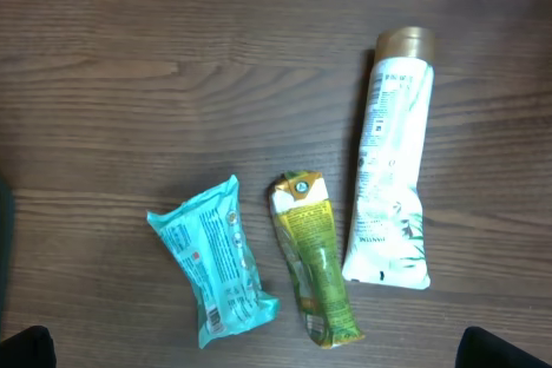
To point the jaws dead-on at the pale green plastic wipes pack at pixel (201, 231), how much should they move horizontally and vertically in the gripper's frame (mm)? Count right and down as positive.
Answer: (-39, 80)
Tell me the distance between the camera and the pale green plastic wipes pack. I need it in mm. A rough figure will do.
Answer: 316
